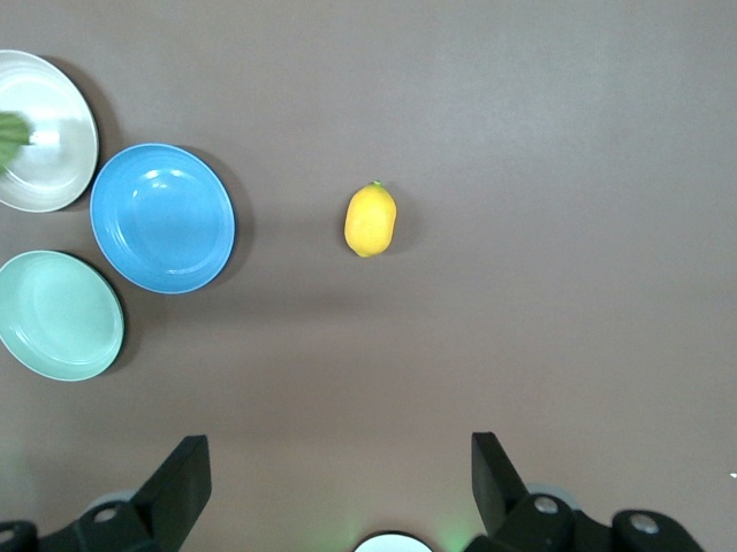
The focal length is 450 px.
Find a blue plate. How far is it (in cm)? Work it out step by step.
Pixel: (162, 215)
Edges: (162, 144), (162, 292)
Apparent size = 292 - 144 = 148 px
True size ~ 20.0 cm
Depth = focal length * true size / apparent size = 450 * 20.0 / 148 = 60.8 cm
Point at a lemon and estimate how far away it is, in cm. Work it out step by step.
Pixel: (372, 207)
Edges: (363, 257), (377, 182)
Apparent size = sqrt((377 - 363)**2 + (257 - 182)**2) = 76 px
True size ~ 9.2 cm
Depth = focal length * true size / apparent size = 450 * 9.2 / 76 = 54.5 cm
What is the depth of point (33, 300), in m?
0.655
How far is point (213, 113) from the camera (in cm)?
57.1
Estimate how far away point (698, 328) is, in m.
0.575
